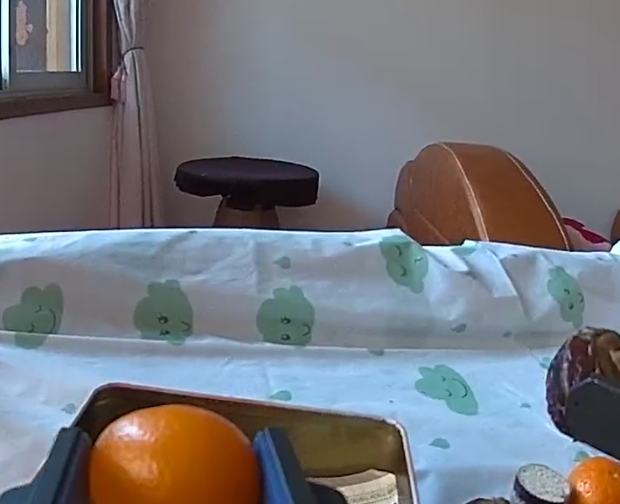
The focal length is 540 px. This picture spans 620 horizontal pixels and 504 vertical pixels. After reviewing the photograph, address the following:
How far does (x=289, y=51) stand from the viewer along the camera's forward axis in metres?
2.41

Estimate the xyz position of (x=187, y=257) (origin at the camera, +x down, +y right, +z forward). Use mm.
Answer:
(4, -95, 409)

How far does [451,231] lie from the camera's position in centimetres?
154.1

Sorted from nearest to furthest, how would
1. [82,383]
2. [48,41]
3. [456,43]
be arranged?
[82,383] → [48,41] → [456,43]

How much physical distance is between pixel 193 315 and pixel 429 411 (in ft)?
0.60

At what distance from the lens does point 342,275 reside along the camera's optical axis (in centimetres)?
43.4

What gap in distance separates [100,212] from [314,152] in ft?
3.39

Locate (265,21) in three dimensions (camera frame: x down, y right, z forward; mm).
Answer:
(-1093, -160, 2377)

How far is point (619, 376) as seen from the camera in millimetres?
134

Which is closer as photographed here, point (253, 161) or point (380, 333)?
point (380, 333)

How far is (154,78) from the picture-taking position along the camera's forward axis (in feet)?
8.01

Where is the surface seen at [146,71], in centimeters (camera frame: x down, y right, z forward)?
(-82.4, -69.2, 222.6)

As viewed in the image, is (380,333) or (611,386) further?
(380,333)

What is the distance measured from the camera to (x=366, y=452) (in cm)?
24.4

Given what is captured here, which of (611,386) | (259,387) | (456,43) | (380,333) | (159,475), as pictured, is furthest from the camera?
(456,43)

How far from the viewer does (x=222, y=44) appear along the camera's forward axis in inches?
94.87

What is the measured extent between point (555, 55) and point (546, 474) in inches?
102.48

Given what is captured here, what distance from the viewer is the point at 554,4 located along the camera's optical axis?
2.25m

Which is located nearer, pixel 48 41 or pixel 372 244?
pixel 372 244

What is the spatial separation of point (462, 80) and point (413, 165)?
72.1cm

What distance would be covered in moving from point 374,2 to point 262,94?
28.04 inches

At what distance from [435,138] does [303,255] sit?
86.92 inches

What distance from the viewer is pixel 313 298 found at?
41.4cm
